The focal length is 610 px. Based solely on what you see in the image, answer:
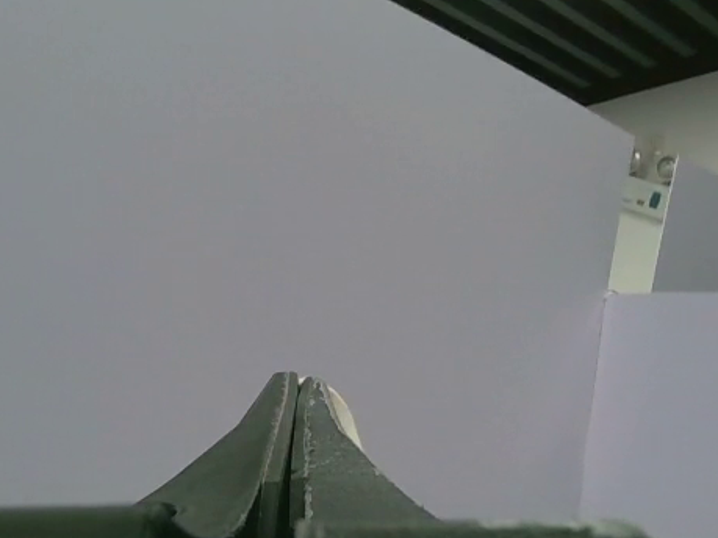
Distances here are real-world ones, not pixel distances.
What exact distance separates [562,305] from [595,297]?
0.279ft

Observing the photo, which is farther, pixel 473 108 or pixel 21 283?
pixel 473 108

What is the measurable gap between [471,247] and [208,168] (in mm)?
394

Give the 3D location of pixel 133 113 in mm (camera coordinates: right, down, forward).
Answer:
(-225, -155, 603)

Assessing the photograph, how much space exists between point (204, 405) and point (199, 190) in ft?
0.757

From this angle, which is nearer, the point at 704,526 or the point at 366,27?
the point at 366,27

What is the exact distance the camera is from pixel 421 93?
81.5 centimetres

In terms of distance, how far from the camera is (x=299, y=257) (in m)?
0.712

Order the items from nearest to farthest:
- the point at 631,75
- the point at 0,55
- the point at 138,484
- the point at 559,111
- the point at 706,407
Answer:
1. the point at 0,55
2. the point at 138,484
3. the point at 706,407
4. the point at 559,111
5. the point at 631,75

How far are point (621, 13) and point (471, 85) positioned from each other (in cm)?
297.1

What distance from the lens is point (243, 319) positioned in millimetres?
671

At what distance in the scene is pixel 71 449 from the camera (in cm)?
57.0

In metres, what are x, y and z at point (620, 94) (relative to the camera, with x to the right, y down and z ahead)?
(1.686, -1.125, 4.030)

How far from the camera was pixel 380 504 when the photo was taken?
0.249 feet

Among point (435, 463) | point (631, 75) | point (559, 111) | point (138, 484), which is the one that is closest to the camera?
point (138, 484)

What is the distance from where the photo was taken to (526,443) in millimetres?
932

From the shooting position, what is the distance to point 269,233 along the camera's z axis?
69.0 cm

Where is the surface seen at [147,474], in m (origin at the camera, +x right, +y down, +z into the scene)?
(-0.218, 0.212, 0.611)

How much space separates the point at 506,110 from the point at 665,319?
41.2cm

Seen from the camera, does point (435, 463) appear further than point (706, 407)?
No

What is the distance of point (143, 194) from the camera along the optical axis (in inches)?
24.00

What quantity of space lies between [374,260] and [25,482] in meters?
0.452

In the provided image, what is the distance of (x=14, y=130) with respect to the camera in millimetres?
543
